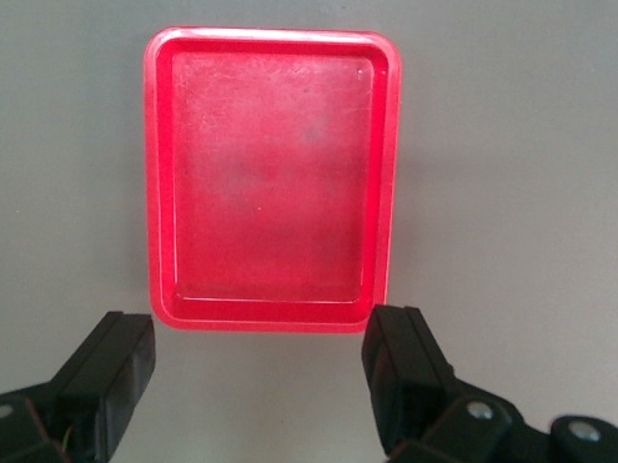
**Question:** More than 20 cm wide: is that true of the red plastic tray? Answer yes or no.
**Answer:** Yes

**Question:** What is the depth value of the red plastic tray?
**Answer:** Roughly 53 cm

